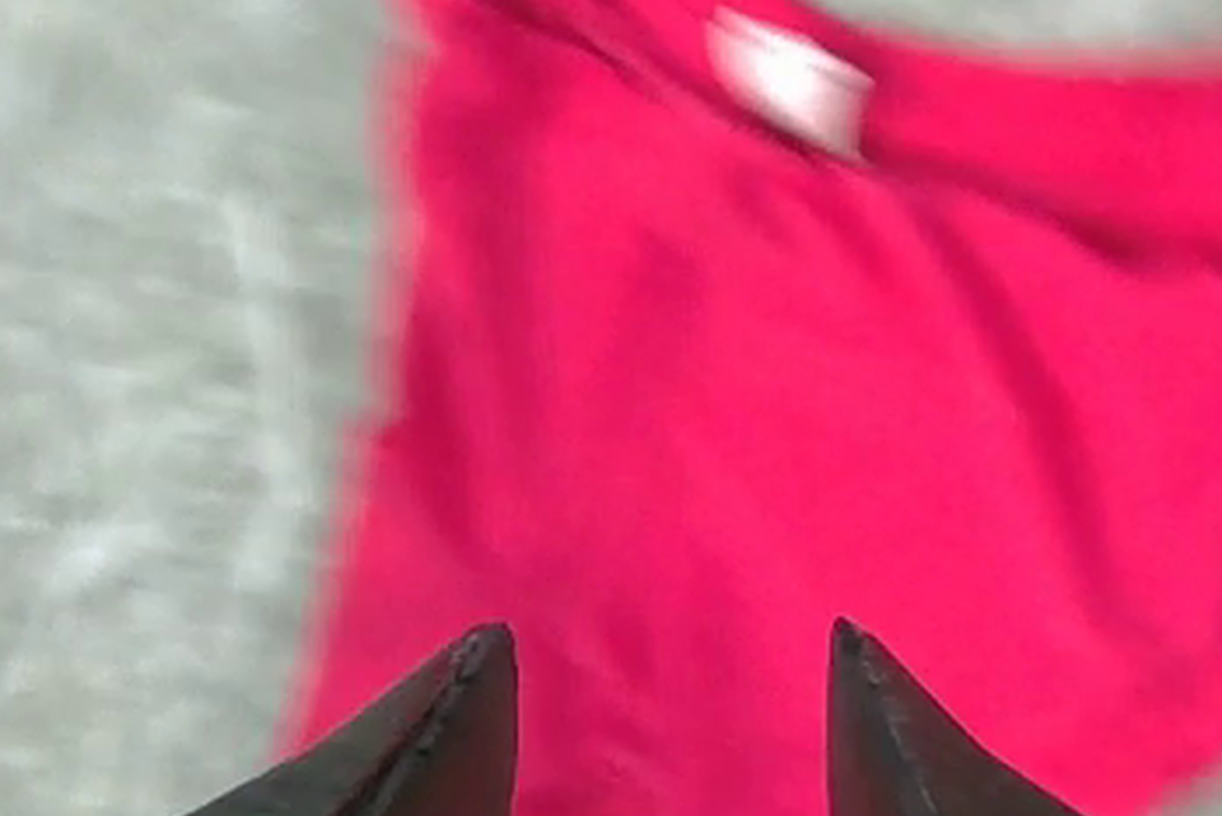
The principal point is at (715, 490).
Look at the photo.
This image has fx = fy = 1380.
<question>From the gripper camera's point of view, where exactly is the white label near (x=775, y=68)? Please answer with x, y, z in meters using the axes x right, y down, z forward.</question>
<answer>(0.015, -0.099, 0.324)</answer>
